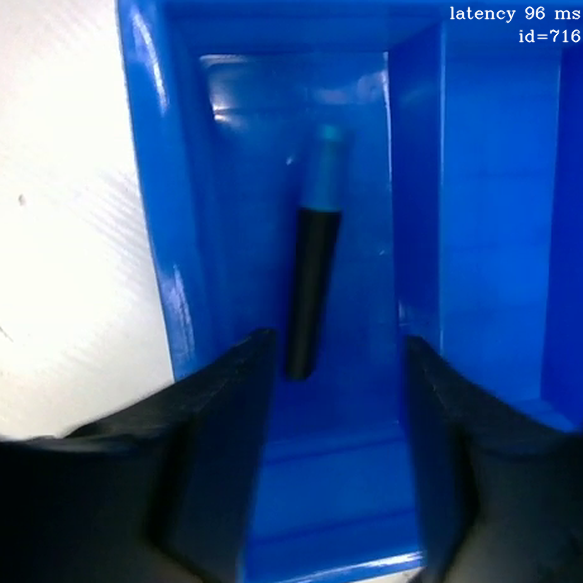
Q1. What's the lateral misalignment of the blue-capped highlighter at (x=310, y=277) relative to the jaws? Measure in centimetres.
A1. left by 1.4

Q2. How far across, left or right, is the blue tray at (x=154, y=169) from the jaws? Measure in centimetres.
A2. left by 4.6

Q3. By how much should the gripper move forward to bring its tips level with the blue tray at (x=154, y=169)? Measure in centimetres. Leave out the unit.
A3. 2.3

